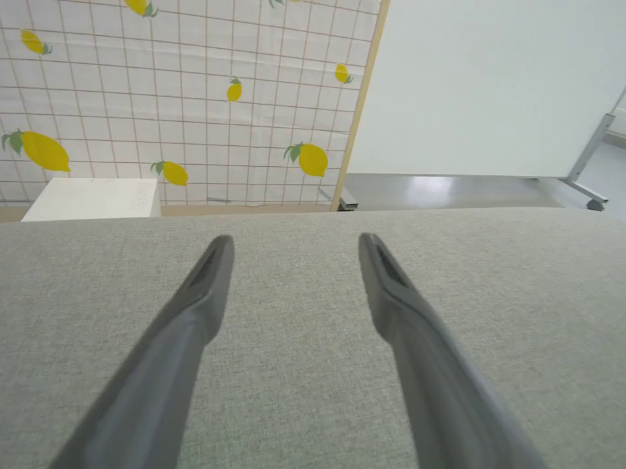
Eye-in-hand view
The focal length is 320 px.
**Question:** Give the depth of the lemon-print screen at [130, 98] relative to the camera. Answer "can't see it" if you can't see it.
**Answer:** 600 mm

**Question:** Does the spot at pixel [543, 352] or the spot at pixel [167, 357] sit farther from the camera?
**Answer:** The spot at pixel [543, 352]

